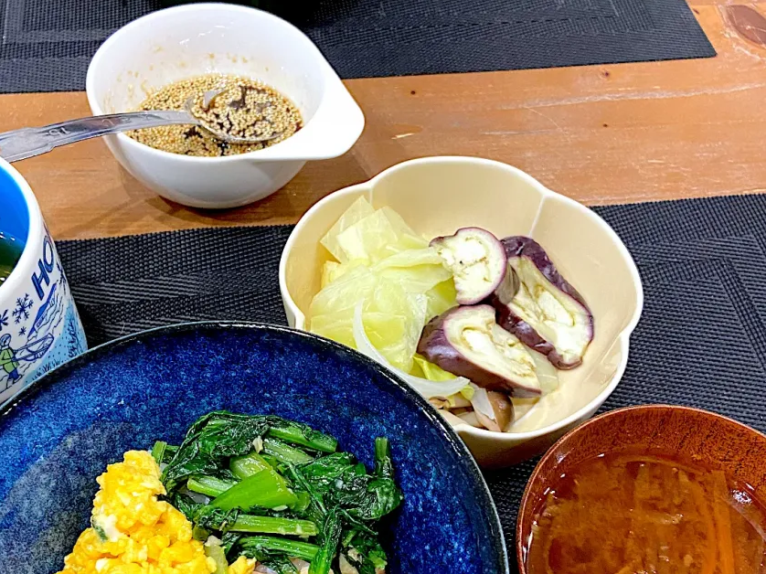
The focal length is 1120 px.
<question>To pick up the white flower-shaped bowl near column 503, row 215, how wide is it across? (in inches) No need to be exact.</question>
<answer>5 in</answer>
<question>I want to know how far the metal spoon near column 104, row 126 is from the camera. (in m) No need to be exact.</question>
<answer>0.48 m</answer>
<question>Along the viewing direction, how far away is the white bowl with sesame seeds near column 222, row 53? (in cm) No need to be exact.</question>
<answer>55 cm</answer>
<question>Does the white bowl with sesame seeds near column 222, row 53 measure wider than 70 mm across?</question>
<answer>yes</answer>
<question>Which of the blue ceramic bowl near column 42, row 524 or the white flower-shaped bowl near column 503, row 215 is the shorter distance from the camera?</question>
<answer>the blue ceramic bowl</answer>
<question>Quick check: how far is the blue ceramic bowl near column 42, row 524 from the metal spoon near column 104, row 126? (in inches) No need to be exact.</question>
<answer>8 in</answer>
